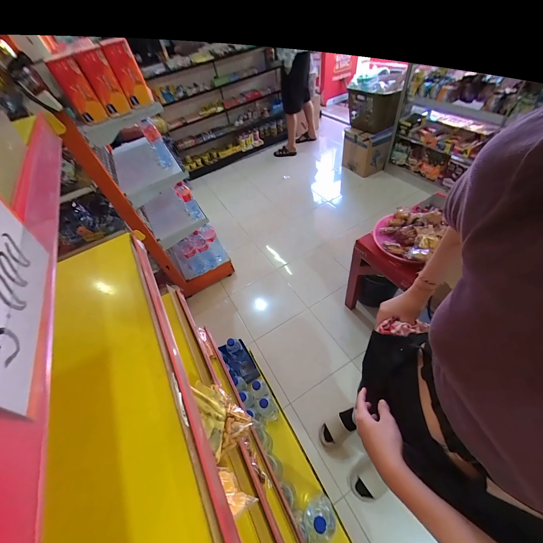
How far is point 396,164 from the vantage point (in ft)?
7.125

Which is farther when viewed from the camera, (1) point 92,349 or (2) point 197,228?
(2) point 197,228

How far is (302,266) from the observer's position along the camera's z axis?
6.720 ft

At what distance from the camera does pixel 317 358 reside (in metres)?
1.401

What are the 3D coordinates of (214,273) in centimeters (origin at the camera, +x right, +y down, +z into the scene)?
(-42.9, 1.5, 181.3)

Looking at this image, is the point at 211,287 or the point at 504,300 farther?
the point at 211,287

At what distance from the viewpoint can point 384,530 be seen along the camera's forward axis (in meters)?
0.964

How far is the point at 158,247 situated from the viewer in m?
1.455

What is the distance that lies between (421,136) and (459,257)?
2027 mm

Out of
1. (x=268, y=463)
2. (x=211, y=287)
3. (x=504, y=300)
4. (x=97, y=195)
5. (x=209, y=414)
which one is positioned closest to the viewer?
(x=504, y=300)

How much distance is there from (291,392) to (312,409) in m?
0.134

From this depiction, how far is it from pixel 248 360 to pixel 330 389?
486 mm

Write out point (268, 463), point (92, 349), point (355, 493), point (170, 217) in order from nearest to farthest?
point (92, 349), point (268, 463), point (355, 493), point (170, 217)

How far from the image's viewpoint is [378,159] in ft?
7.461

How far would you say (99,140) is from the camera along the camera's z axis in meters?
1.055

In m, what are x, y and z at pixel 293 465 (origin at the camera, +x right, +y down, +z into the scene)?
(0.087, 0.773, 0.965)

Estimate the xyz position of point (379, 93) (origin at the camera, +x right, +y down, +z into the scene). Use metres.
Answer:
(0.807, -1.333, 1.814)

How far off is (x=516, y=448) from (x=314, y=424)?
3.847ft

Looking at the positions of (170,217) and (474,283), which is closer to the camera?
(474,283)

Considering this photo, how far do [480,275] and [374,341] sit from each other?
358 millimetres

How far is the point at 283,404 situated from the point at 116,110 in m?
1.545

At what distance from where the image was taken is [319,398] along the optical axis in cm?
126.6

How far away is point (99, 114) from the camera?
97.8 centimetres
